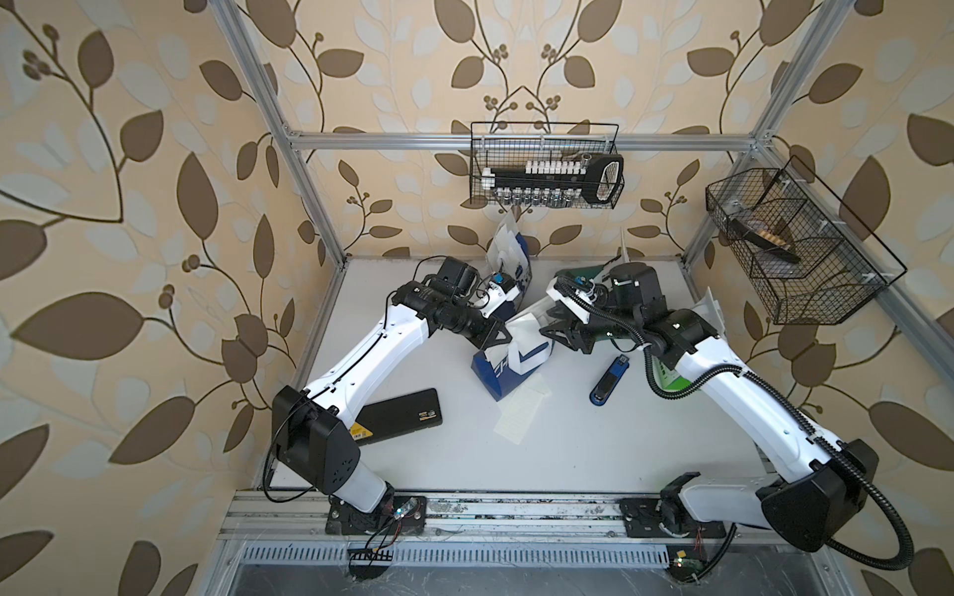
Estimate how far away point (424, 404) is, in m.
0.894
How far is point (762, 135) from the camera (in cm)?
90.1
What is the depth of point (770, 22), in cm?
75.0
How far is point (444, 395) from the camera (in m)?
0.934
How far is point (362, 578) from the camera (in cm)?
68.6
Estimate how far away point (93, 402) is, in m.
0.508
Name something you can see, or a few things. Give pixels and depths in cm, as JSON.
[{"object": "large blue white tote bag", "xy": [508, 245], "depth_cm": 100.8}, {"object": "blue stapler", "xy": [605, 387], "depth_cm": 93.9}, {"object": "black socket tool set", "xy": [594, 178], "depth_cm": 85.3}, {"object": "dark brush in basket", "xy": [765, 240], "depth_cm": 75.7}]
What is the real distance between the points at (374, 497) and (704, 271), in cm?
115.5
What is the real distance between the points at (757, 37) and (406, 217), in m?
0.954
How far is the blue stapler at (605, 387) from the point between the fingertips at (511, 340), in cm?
33.8
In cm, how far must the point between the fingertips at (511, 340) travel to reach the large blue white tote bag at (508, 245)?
33.6
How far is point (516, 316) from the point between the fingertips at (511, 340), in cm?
5.5
